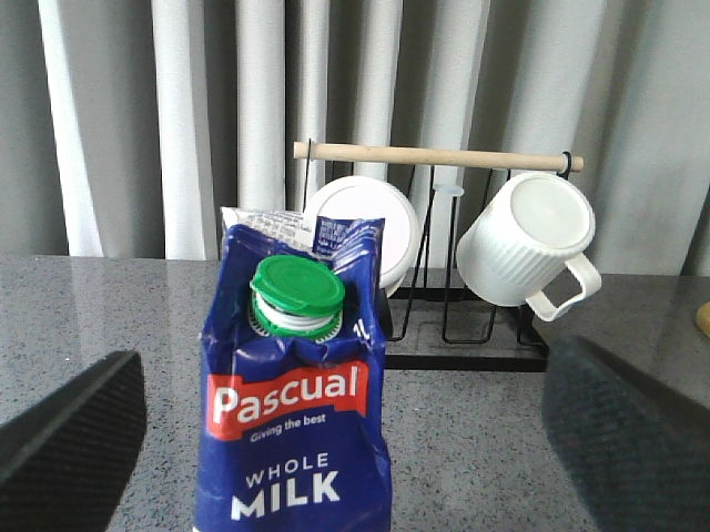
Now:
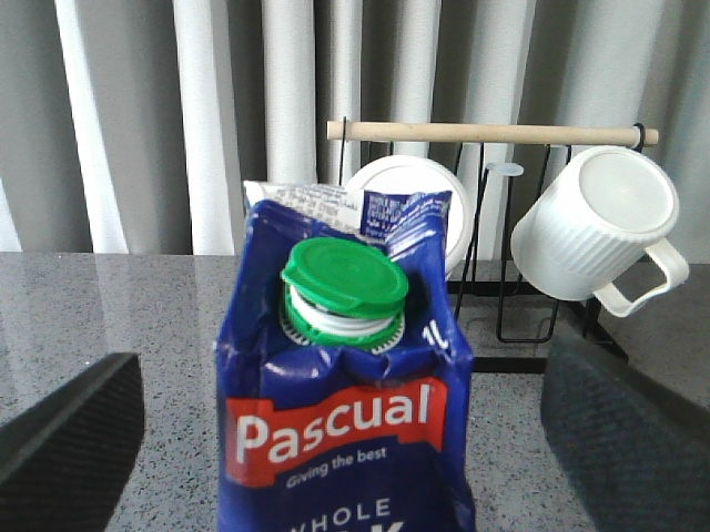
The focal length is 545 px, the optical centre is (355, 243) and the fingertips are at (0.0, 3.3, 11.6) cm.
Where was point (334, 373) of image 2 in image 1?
[287, 357]
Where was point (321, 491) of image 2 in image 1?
[276, 446]
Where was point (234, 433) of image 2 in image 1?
[213, 400]
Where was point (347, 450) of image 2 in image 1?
[296, 415]
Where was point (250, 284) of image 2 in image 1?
[226, 290]
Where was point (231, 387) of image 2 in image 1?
[212, 366]
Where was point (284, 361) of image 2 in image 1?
[250, 348]
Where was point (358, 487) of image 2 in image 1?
[304, 443]
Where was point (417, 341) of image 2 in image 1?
[349, 334]
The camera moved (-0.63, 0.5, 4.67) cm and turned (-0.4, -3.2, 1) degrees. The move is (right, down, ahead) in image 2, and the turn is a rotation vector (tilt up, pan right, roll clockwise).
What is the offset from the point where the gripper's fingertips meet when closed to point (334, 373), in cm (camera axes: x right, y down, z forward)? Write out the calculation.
Match in image 1: (287, 357)
Lens distortion: small
Corrected for the turn = (287, 357) rotated by (0.4, 3.2, -1) degrees = (320, 353)
Disparity in y = 353 - 373 = -20 px
Pixels from centre = 353 - 243 = 110 px
Depth = (focal length × move down - pixels from centre × move ahead) / disparity = (545 × 0.5 - 110 × 4.67) / (-20) = (272.5 - 513.7) / (-20) = -241.2 / (-20) = 12.1 cm
Right of the camera = (x - centre x) × depth / focal length = (334 - 355) × 12.1 / 545 = -0.5 cm
Down from the camera = (y - centre y) × depth / focal length = (373 - 243) × 12.1 / 545 = 2.9 cm
From the fingertips = (right, down, depth) - fingertips = (-0.5, 2.9, 12.1) - (0.0, 3.3, 11.6) = (-0.5, -0.4, 0.5) cm
Would the fingertips close on that exact spot? maybe
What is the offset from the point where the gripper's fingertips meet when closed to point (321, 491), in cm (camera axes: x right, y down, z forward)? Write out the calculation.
Match in image 1: (276, 446)
Lens distortion: small
Corrected for the turn = (276, 446) rotated by (0.4, 3.2, -1) degrees = (311, 441)
Disparity in y = 441 - 491 = -50 px
Pixels from centre = 441 - 243 = 198 px
Depth = (focal length × move down - pixels from centre × move ahead) / disparity = (545 × 0.5 - 198 × 4.67) / (-50) = (272.5 - 924.66) / (-50) = -652.16 / (-50) = 13.0 cm
Right of the camera = (x - centre x) × depth / focal length = (321 - 355) × 13.0 / 545 = -0.8 cm
Down from the camera = (y - centre y) × depth / focal length = (491 - 243) × 13.0 / 545 = 5.9 cm
From the fingertips = (right, down, depth) - fingertips = (-0.8, 5.9, 13.0) - (0.0, 3.3, 11.6) = (-0.8, 2.6, 1.4) cm
Would the fingertips close on that exact spot? no
